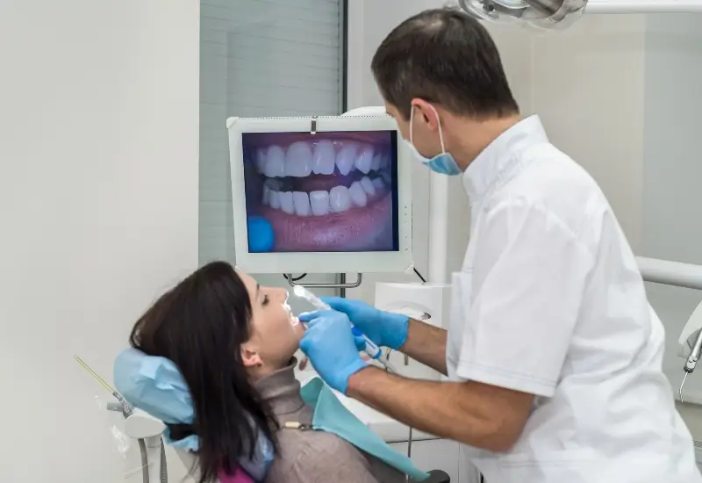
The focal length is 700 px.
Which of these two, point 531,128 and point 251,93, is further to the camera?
point 251,93

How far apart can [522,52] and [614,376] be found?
152 cm

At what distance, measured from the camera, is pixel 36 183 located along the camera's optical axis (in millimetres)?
1742

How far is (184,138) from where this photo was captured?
1914mm

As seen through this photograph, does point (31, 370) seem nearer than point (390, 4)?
Yes

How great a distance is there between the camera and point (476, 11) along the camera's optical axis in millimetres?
1575

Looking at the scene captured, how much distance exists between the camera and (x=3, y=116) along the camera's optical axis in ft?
5.60

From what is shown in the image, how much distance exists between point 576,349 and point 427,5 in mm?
1597

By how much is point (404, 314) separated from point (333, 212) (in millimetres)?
344

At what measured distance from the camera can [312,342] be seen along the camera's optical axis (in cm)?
127

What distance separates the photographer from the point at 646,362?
1.15 m

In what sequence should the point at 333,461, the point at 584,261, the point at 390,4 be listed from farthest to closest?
the point at 390,4 → the point at 333,461 → the point at 584,261

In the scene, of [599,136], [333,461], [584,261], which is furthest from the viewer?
[599,136]

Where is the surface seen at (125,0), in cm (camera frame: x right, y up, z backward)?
(-59, 63, -184)

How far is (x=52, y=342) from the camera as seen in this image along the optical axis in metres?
1.77

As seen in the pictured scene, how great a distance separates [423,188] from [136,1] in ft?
3.49

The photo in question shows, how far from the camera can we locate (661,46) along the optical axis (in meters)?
2.01

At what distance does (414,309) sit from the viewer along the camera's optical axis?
6.17 ft

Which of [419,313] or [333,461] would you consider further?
[419,313]

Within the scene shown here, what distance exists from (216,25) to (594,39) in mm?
1291

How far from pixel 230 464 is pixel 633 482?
2.31 ft

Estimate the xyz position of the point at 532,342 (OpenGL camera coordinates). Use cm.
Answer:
(27, -15, -104)

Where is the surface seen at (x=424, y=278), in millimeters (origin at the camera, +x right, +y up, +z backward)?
(240, -122, -2285)
